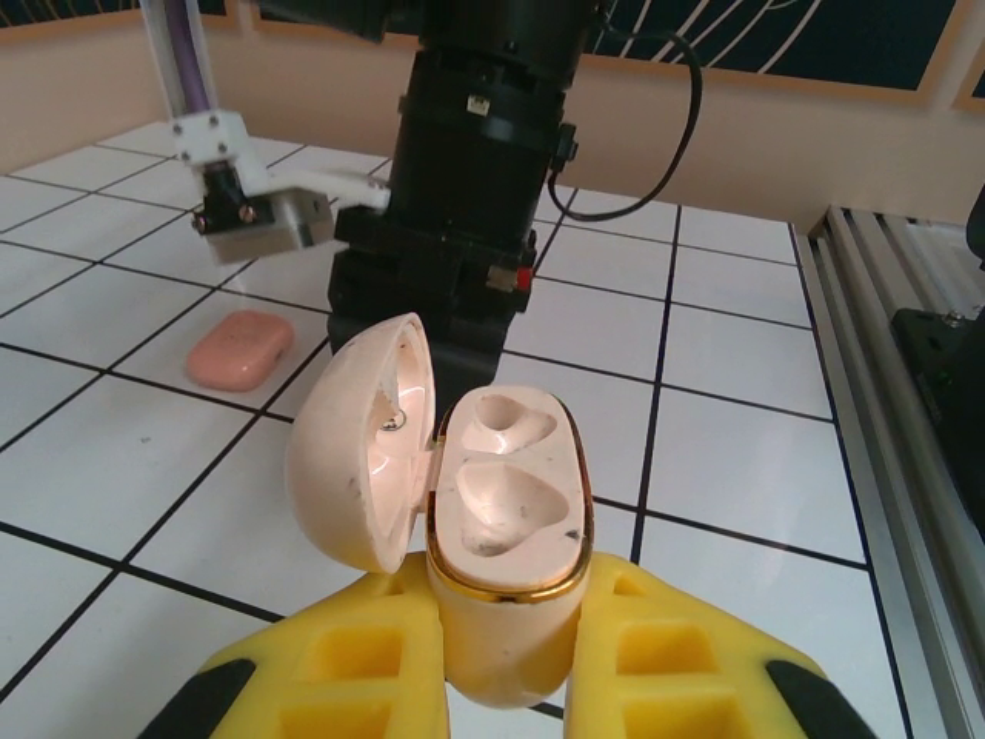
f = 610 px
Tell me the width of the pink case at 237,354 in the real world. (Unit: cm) 5.7 cm.
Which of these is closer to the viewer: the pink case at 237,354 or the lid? The lid.
